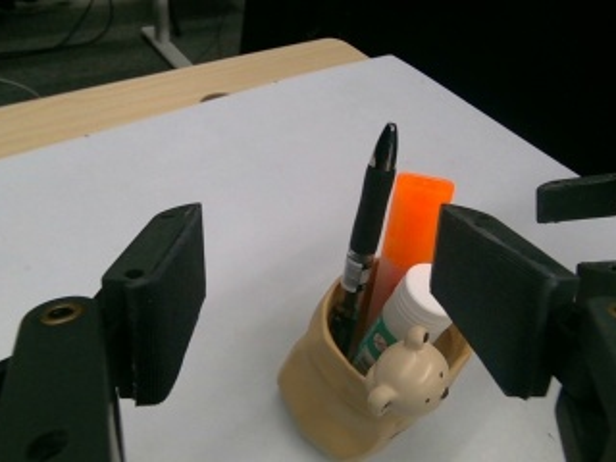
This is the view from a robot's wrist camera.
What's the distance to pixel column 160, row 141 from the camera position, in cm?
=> 35.2
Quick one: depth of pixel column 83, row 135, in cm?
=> 33.9
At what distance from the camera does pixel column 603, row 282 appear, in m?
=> 0.165
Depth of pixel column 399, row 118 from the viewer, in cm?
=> 44.7
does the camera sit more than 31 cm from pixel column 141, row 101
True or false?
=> true
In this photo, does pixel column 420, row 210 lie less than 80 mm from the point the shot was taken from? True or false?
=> false
